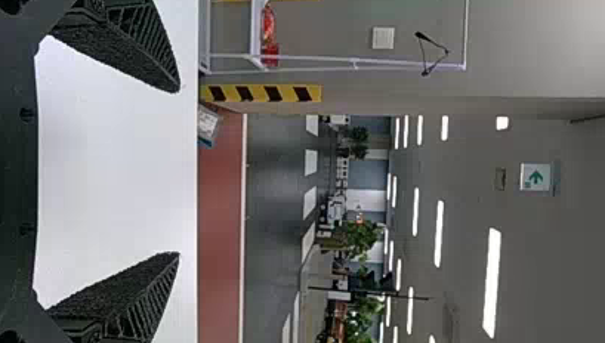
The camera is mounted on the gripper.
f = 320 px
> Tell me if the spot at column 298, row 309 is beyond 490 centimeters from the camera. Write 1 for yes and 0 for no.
1
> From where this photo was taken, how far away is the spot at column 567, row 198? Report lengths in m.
2.455 meters
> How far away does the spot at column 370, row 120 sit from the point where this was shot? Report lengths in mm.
10959 millimeters
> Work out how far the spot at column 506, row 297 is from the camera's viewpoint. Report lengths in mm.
3306 millimeters
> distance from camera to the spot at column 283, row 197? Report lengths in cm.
473.0 centimeters
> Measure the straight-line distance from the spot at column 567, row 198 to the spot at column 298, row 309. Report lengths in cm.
488.0 centimeters
